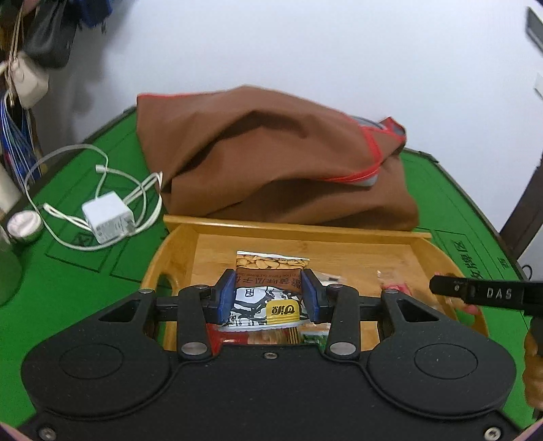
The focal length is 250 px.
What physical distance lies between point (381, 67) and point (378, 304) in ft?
2.40

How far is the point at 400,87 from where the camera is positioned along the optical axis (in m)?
0.62

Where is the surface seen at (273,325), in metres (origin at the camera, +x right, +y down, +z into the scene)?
(0.001, 0.060, 0.128)

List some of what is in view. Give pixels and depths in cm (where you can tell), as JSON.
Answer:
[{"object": "white charger", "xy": [107, 217], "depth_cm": 25.7}, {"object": "small round metal lid", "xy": [24, 222]}, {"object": "crumpled brown cloth", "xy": [272, 156], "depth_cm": 26.7}]

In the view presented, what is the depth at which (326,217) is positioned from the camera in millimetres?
306

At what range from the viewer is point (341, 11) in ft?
1.64

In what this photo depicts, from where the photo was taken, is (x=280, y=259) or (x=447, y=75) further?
(x=447, y=75)

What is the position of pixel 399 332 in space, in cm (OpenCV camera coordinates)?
(3.8, 3.5, 6.2)

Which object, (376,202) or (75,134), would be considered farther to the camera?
(75,134)

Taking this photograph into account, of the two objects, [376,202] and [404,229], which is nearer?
[376,202]

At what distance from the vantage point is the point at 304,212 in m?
0.30

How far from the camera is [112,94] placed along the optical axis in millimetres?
628

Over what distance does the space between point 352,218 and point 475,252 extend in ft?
0.99

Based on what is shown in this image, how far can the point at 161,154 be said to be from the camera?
0.36 meters

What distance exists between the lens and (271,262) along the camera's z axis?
17.1 centimetres

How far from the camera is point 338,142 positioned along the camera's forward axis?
31.6 centimetres

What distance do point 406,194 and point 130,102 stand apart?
0.78 meters

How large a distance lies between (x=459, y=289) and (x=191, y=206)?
0.919 feet
